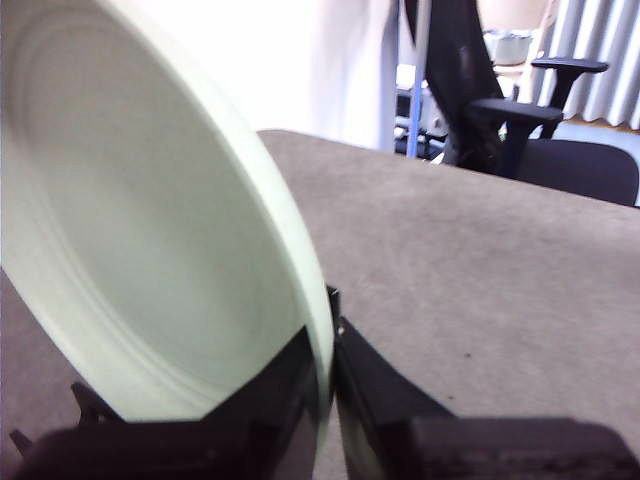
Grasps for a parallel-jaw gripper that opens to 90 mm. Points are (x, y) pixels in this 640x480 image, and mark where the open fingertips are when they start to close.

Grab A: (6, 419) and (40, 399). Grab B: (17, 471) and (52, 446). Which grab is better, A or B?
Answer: B

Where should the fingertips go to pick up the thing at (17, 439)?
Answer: [[15, 477], [58, 447]]

